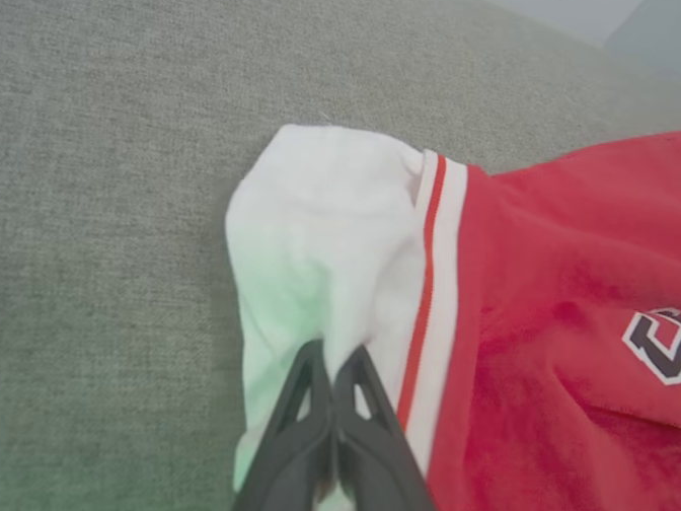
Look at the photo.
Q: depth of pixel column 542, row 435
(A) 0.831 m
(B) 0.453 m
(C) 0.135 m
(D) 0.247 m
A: C
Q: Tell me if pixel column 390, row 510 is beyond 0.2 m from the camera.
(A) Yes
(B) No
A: B
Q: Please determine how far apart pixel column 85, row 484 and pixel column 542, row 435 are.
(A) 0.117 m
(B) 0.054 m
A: A
